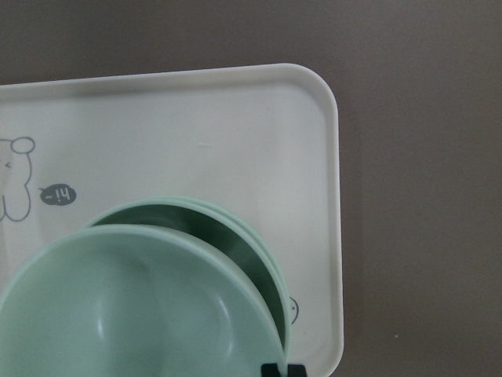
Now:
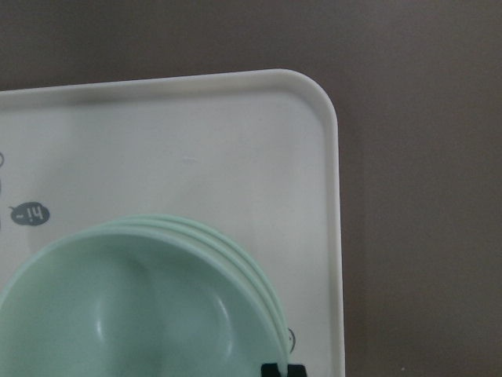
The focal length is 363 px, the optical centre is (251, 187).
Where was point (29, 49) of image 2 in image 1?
[59, 44]
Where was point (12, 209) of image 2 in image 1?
[42, 190]
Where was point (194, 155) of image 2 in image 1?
[208, 141]
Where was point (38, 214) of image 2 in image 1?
[66, 194]
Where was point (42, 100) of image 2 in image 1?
[71, 91]
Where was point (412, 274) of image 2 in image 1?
[405, 250]
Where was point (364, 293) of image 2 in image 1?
[361, 267]
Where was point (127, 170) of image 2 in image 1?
[147, 155]
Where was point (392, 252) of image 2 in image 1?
[387, 230]
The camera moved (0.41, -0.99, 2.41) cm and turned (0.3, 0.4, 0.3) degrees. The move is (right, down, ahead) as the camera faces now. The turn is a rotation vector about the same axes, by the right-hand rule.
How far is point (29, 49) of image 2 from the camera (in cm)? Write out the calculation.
In image 1: (59, 44)
Lens distortion: small
Corrected for the turn = (59, 44) rotated by (-0.3, -0.4, -0.3) degrees = (55, 47)
Parallax in x = 55 - 29 = 26 px
Pixels from centre = 55 - 251 = -196 px
Depth = (focal length * move right - pixels from centre * move ahead) / parallax = (363 * 0.41 - (-196) * 2.41) / 26 = (148.83 - (-472.36)) / 26 = 621.19 / 26 = 23.9 cm
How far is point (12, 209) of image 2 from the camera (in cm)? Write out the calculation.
In image 1: (42, 190)
Lens distortion: small
Corrected for the turn = (42, 190) rotated by (-0.3, -0.4, -0.3) degrees = (39, 193)
Parallax in x = 39 - 12 = 27 px
Pixels from centre = 39 - 251 = -212 px
Depth = (focal length * move right - pixels from centre * move ahead) / parallax = (363 * 0.41 - (-212) * 2.41) / 27 = (148.83 - (-510.92)) / 27 = 659.75 / 27 = 24.4 cm
